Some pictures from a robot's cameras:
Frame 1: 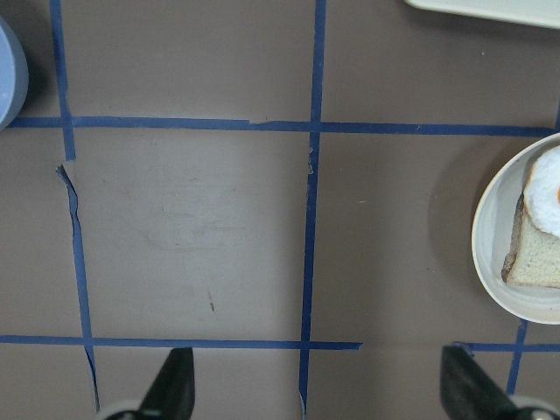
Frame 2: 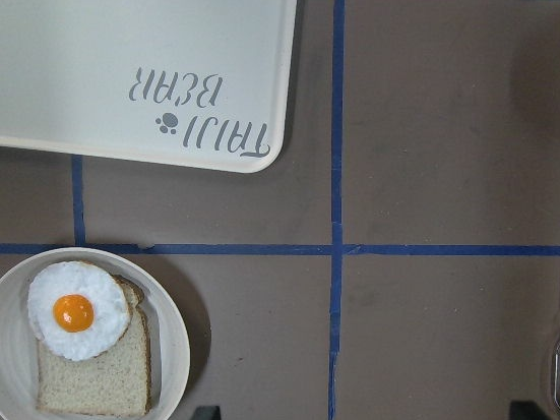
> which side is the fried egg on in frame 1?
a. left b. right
b
